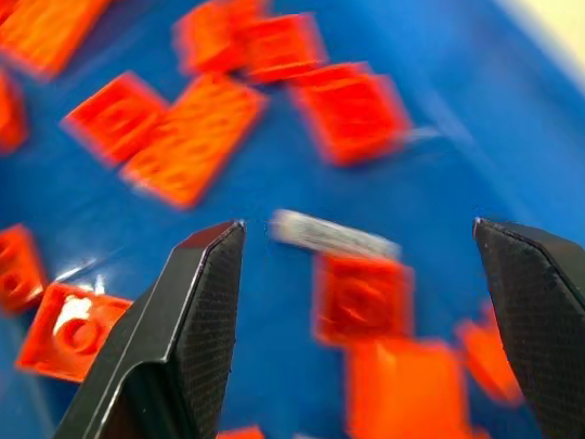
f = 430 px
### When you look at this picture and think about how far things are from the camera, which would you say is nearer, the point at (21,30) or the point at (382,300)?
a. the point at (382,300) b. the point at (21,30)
a

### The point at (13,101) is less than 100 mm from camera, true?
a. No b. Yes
a

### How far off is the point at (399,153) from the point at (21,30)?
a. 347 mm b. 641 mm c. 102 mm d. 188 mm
d

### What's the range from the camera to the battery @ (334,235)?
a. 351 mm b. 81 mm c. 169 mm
c

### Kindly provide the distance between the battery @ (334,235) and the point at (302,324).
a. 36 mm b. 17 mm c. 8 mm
a

